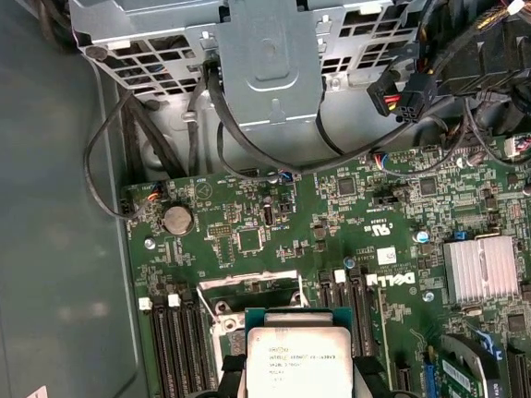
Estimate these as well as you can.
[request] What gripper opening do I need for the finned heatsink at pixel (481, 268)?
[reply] The finned heatsink at pixel (481, 268): about 4.8 centimetres.
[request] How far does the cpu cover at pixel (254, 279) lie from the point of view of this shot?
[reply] Roughly 26.4 centimetres.
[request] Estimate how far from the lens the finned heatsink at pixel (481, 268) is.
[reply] Roughly 25.3 centimetres.
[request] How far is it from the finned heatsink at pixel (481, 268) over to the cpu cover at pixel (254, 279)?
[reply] They're about 16.0 centimetres apart.
